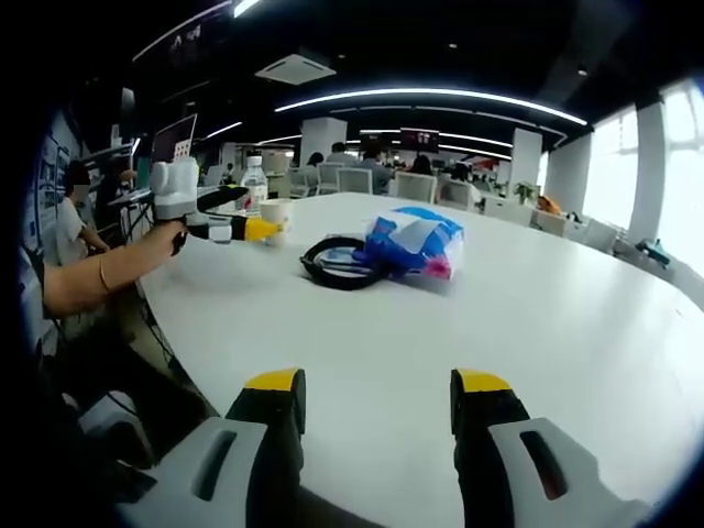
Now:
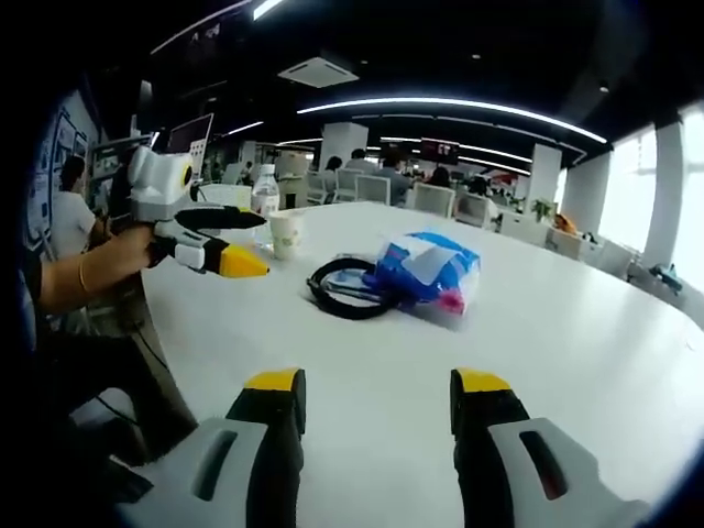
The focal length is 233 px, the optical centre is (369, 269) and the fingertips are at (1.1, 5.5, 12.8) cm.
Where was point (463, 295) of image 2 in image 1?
[449, 260]
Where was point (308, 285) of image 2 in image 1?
[302, 263]
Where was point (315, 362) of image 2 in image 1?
[313, 337]
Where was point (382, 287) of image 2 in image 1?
[372, 261]
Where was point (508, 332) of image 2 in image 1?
[496, 304]
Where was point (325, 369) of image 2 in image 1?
[323, 343]
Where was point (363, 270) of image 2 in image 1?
[353, 247]
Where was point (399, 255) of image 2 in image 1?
[387, 229]
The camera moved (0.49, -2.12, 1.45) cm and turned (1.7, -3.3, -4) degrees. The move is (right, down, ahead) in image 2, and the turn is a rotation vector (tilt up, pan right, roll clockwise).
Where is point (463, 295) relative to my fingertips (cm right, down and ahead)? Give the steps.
Same point in image 1: (449, 260)
Lens distortion: too large to triangulate
Estimated depth ≈ 27.2 cm
Right of the camera ≈ 11.7 cm
Down from the camera ≈ 3.2 cm
Offset = (right, down, depth) − fingertips = (11.7, 3.2, 27.2) − (1.1, 5.5, 12.8) = (10.6, -2.3, 14.4) cm
Between the fingers? no
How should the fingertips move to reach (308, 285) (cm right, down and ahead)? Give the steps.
Same point in image 1: (302, 263)
Lens distortion: too large to triangulate
Estimated depth ≈ 30.3 cm
Right of the camera ≈ -8.2 cm
Down from the camera ≈ 2.2 cm
Offset = (right, down, depth) − fingertips = (-8.2, 2.2, 30.3) − (1.1, 5.5, 12.8) = (-9.3, -3.3, 17.5) cm
Between the fingers? no
